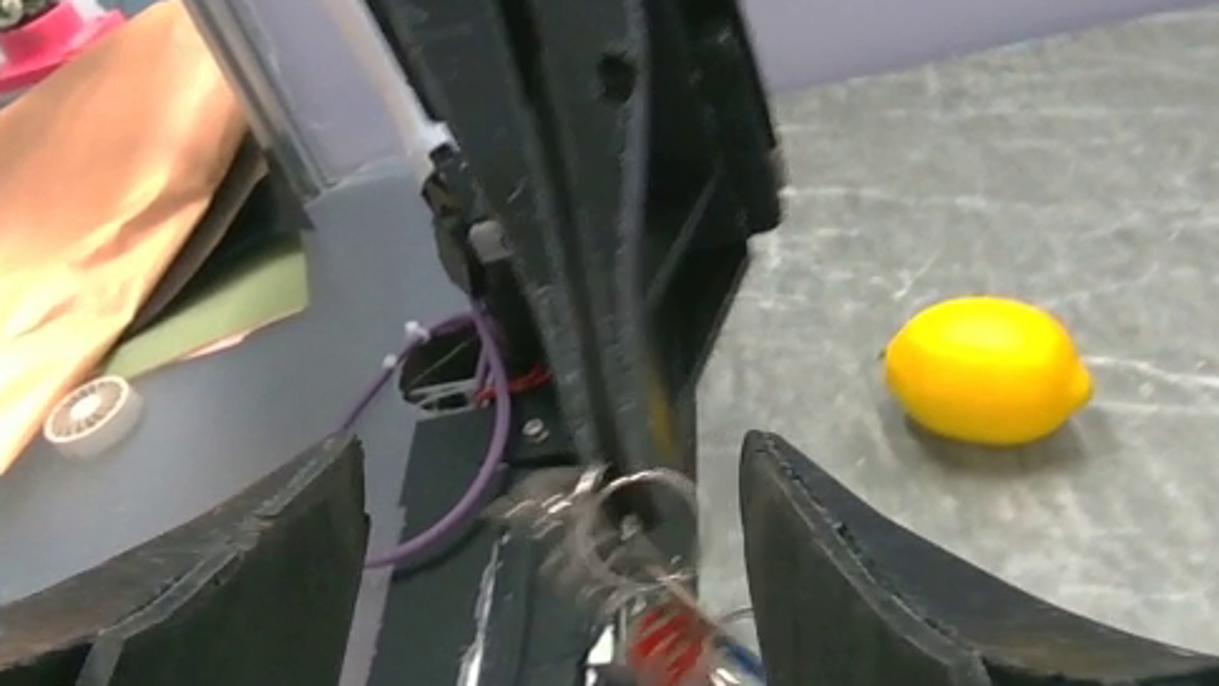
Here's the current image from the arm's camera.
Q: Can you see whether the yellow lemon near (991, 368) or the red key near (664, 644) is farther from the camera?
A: the yellow lemon
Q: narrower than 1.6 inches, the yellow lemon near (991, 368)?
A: nope
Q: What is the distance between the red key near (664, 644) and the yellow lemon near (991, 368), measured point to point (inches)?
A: ~11.7 inches
